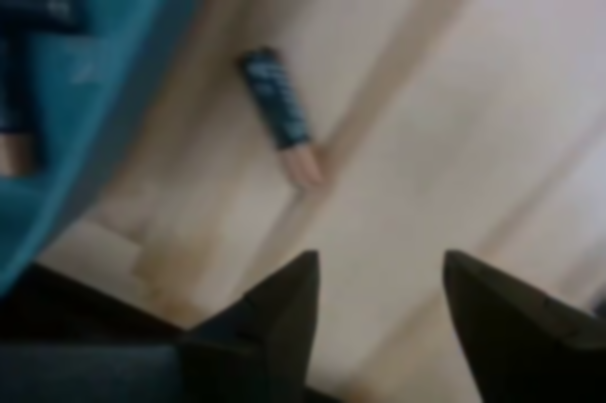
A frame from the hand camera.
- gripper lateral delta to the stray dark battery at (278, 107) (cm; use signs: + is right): -3.5
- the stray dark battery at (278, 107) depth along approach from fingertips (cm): 3.9
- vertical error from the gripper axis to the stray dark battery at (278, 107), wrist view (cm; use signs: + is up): +4.4
